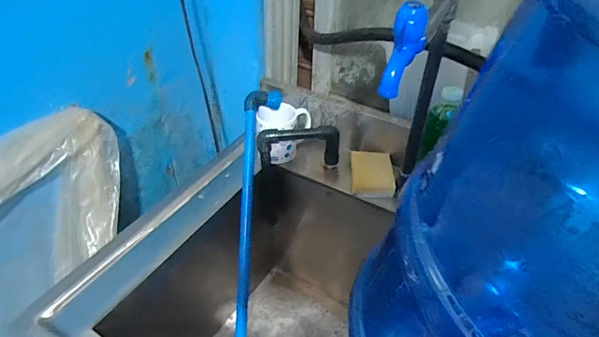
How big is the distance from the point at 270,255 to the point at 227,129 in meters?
0.34

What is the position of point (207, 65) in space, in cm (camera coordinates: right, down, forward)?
(-21.2, -23.7, 96.0)

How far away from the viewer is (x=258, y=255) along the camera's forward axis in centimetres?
101.3

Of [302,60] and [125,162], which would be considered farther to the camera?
[302,60]

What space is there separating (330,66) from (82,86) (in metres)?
0.50

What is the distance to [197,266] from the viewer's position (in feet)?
2.96

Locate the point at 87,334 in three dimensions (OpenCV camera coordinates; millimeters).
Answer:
(-279, 219, 546)

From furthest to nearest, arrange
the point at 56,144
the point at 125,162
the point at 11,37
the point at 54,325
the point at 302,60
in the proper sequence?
the point at 302,60 → the point at 125,162 → the point at 56,144 → the point at 11,37 → the point at 54,325

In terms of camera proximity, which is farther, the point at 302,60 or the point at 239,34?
the point at 302,60

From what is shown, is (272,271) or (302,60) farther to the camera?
(302,60)

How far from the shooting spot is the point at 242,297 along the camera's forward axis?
756 mm

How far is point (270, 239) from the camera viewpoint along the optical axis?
3.387ft

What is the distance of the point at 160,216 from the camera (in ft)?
2.32

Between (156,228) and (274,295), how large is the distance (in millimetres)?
393

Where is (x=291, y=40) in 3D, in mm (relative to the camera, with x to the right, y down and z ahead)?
(-19, -291, 943)

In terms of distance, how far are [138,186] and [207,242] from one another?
0.20m

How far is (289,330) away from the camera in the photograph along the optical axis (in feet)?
2.91

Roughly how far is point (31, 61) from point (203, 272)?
52.3 cm

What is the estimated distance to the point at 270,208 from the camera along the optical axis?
876 millimetres

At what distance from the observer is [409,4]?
378 millimetres

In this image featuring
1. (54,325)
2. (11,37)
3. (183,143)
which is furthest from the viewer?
(183,143)

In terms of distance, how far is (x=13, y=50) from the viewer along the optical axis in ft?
2.04

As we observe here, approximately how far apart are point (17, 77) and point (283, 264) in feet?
2.21
